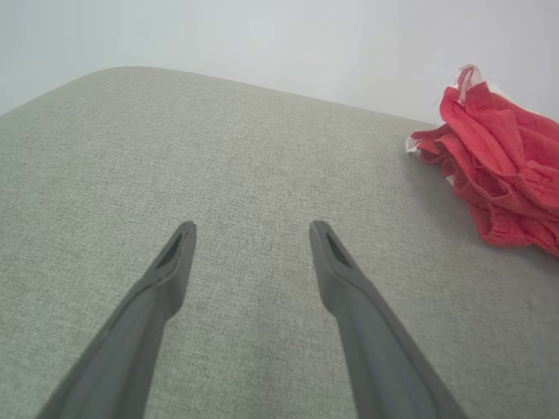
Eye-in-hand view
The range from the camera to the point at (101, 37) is 53 cm.
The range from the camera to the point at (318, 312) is 17 cm.
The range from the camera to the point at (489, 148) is 22 cm.
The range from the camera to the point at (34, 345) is 12 cm.
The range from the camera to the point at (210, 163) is 24 cm.
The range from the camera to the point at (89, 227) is 17 cm.
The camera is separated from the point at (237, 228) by 19 cm.
